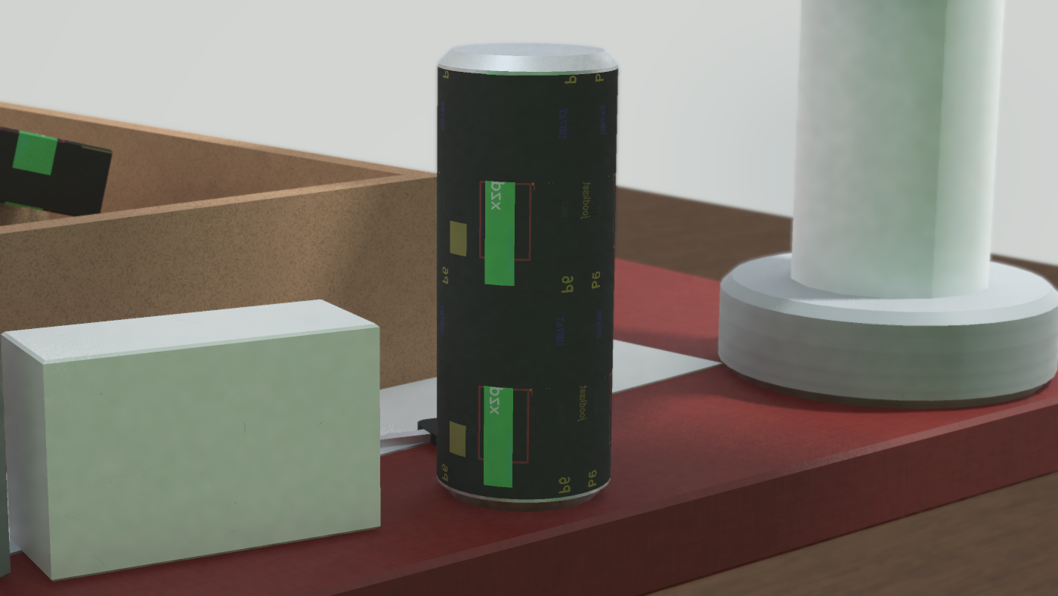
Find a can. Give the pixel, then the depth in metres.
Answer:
[525, 273], 0.586 metres

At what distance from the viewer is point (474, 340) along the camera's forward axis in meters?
0.595

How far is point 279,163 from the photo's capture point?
2.629 ft

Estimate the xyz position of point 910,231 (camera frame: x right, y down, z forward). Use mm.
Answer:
(137, -24, 736)

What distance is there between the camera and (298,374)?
0.563 metres

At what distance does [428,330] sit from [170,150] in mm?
166

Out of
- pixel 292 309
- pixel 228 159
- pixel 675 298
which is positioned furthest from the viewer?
pixel 675 298

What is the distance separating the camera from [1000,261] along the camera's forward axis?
5689 mm

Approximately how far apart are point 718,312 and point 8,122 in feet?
1.106

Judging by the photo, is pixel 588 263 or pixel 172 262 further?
pixel 172 262

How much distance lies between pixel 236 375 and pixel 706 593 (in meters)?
2.559

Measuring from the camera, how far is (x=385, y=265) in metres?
0.734

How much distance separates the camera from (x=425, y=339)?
0.754 meters

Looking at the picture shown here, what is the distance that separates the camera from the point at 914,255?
2.421ft

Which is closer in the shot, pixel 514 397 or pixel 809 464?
pixel 514 397

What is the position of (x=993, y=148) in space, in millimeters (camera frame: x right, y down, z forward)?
(170, -55, 749)

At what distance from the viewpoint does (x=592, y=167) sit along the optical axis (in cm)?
58.8

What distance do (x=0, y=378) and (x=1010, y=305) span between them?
1.205 feet
